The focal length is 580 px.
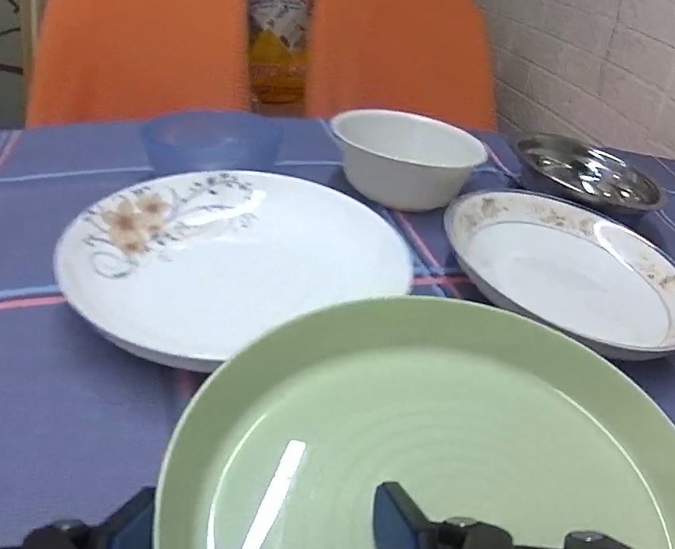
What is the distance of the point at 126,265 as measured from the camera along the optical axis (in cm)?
29.7

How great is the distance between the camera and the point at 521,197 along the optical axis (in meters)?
0.397

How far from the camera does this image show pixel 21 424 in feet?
0.673

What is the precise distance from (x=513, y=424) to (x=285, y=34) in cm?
118.7

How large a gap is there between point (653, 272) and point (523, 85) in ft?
2.991

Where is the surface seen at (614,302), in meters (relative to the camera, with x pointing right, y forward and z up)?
(0.179, 0.346, -0.013)

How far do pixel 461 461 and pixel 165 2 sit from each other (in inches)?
33.90

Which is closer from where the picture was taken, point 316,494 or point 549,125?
point 316,494

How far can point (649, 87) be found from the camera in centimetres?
81.7

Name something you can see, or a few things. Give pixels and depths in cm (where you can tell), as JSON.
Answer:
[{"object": "pale green plate", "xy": [449, 463], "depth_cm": 17.0}, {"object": "white floral plate", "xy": [231, 264], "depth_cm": 31.7}, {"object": "white bowl", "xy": [408, 157]}, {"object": "gold-rimmed plate", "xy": [573, 272], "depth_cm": 37.0}, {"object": "steel dish", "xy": [589, 179]}, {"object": "blue bowl", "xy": [212, 140]}]

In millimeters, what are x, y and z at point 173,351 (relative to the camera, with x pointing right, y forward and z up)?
(-63, 218, -29)

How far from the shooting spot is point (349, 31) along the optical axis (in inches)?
36.53

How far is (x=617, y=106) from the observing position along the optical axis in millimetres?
898

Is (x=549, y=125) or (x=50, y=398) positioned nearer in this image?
(x=50, y=398)

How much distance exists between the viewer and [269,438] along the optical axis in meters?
0.165

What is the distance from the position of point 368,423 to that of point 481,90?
3.208ft

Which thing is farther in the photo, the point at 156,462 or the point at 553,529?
the point at 156,462

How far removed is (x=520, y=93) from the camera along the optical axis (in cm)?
117.0
